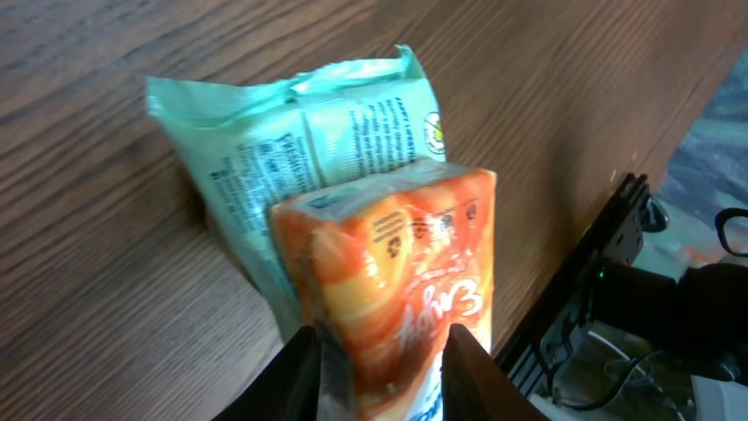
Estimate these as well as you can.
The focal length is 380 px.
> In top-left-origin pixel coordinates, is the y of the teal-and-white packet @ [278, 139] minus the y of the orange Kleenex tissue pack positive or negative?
negative
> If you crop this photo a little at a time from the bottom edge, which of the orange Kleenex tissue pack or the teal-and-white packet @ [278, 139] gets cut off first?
the orange Kleenex tissue pack
